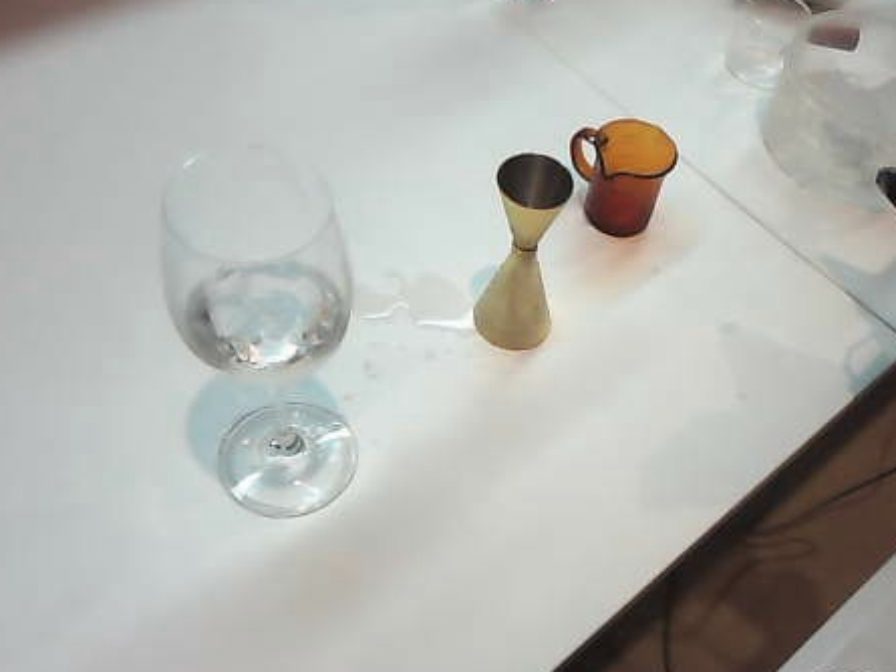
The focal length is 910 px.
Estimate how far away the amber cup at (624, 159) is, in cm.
63.4
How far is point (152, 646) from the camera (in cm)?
45.9
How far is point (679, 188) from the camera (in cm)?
70.7
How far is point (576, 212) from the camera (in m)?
0.673
